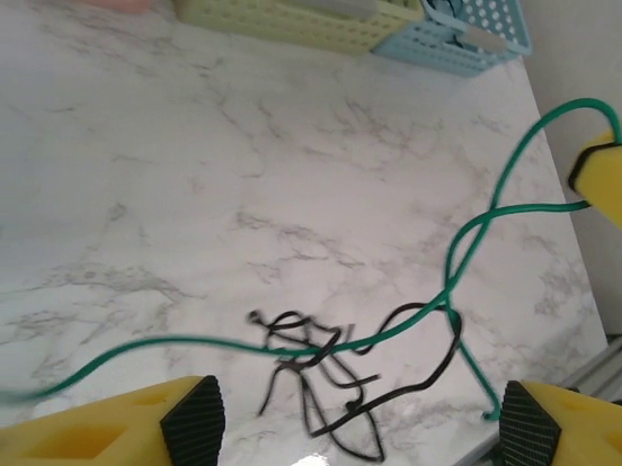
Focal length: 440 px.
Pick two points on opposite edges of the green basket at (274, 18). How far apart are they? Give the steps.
Real size ≈ 18.8 cm
Opposite edges: (196, 25), (405, 25)
Size in pixels = 405 - 196 = 209 px
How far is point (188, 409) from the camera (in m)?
0.079
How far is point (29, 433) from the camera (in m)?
0.068
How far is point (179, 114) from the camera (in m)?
0.322
